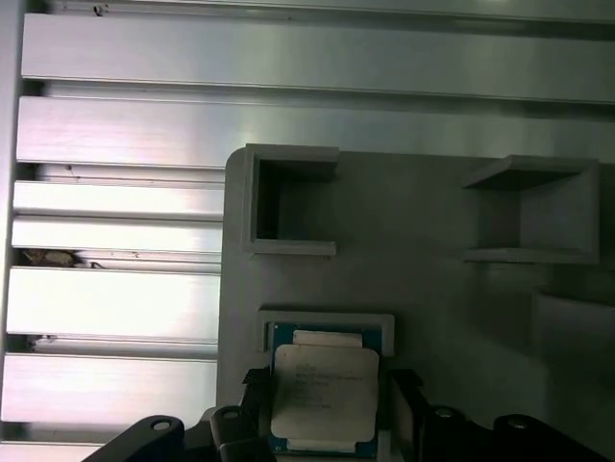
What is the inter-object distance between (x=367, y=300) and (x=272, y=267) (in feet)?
0.147

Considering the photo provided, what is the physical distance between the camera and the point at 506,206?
171 mm

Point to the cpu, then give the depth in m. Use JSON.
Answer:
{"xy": [326, 390], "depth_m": 0.154}

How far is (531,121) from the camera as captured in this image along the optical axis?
0.587ft

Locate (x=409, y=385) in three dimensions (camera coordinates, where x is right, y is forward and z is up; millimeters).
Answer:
(35, 131, -52)

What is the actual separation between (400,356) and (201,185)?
0.393 ft

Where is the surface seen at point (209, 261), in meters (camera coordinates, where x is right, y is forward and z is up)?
(-0.045, 0.176, -0.012)

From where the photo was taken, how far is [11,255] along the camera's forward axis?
17.6 cm

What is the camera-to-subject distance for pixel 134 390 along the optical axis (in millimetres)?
174

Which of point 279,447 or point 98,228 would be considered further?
point 98,228

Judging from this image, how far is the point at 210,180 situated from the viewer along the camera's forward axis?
178 mm

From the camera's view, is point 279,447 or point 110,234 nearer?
point 279,447

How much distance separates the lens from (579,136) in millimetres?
179

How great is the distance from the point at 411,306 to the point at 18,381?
183 millimetres

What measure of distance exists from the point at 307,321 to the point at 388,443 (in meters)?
0.060

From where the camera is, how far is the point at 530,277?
17.1cm

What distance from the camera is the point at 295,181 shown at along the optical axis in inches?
6.69
